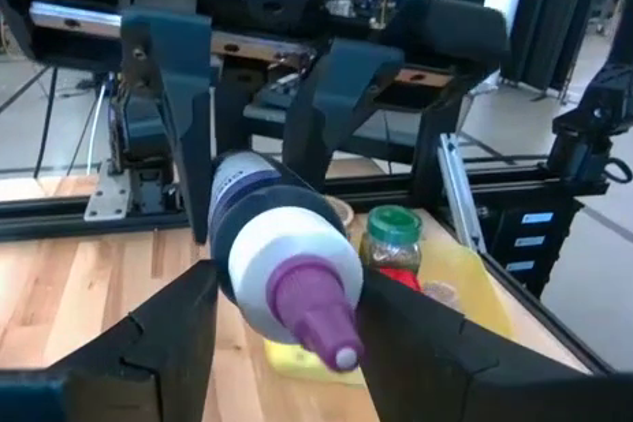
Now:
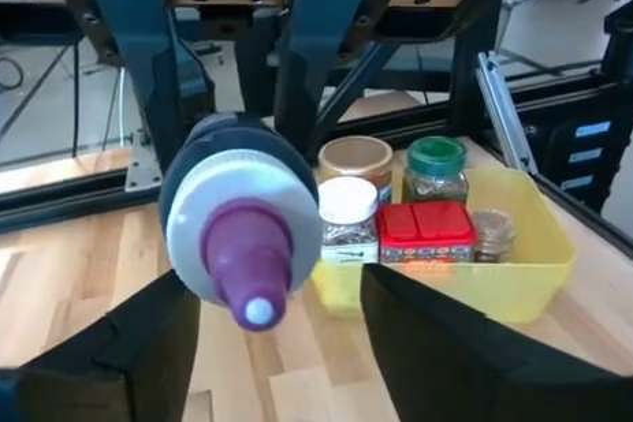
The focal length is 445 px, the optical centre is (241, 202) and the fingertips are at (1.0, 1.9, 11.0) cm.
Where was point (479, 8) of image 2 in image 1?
[456, 93]
